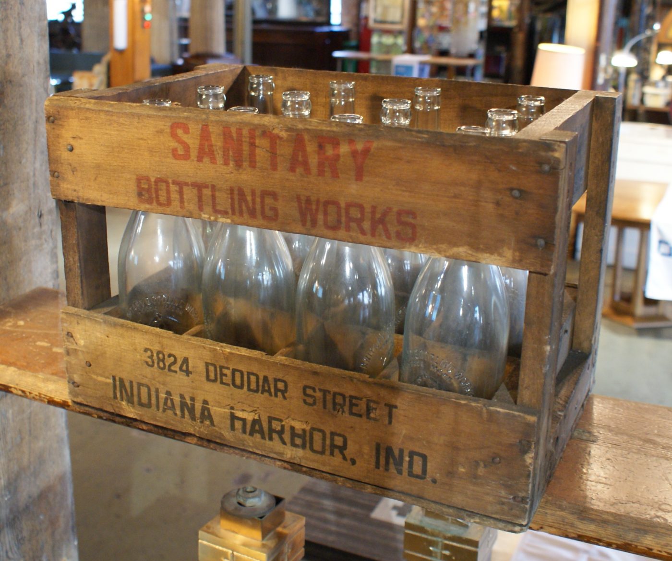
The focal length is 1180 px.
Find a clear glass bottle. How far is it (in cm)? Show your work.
Pixel: (508, 274)
Endpoints: (502, 109), (518, 354)
Size in pixels = sqrt((518 - 502)^2 + (354 - 109)^2) = 246 px
True size: about 24.3 cm
Distance from the camera = focal length * true size / size in pixels = 1180 * 24.3 / 246 = 116.6 cm
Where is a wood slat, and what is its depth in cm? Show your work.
Pixel: (317, 179)
Endpoints: (51, 146), (555, 207)
Size in pixels = sqrt((555 - 51)^2 + (207 - 146)^2) = 508 px
True size: about 43.0 cm
Distance from the camera = focal length * true size / size in pixels = 1180 * 43.0 / 508 = 99.9 cm
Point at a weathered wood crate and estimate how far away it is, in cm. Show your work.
Pixel: (360, 210)
Endpoints: (62, 210), (598, 327)
Size in pixels = sqrt((598 - 62)^2 + (327 - 210)^2) = 549 px
True size: about 48.3 cm
Distance from the camera = focal length * true size / size in pixels = 1180 * 48.3 / 549 = 103.8 cm
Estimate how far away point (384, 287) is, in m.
1.16
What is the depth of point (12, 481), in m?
1.48
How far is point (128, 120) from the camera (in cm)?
106.0
